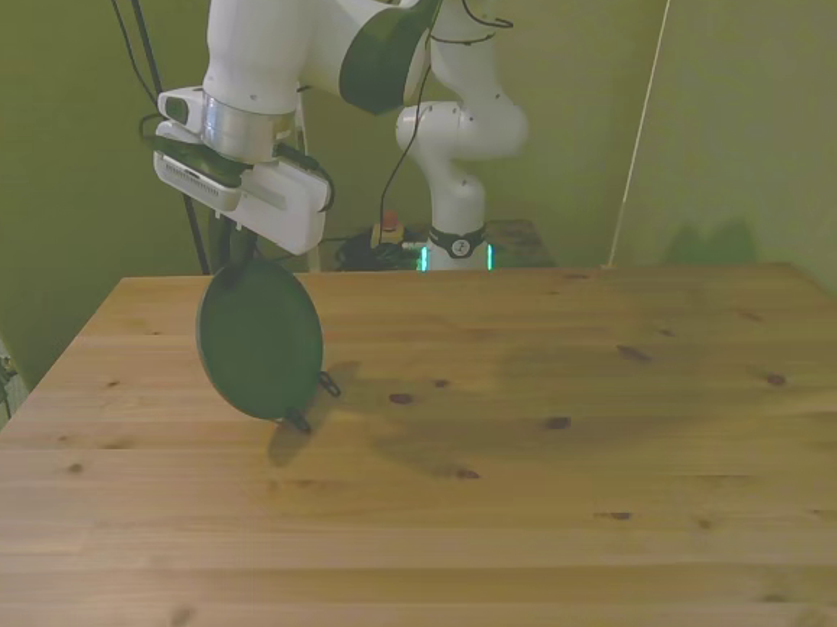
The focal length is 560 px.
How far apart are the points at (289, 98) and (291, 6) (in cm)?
7.9
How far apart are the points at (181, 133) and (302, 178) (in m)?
0.13
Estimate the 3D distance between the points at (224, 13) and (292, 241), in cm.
20.4
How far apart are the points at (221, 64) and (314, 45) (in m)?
0.09
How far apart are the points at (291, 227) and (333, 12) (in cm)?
19.9
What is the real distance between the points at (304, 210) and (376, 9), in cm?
19.4
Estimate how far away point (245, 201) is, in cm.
56.3
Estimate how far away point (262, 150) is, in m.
0.52
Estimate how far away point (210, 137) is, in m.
0.52
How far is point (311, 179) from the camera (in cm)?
53.1
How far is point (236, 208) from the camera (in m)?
0.57
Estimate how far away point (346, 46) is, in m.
0.51
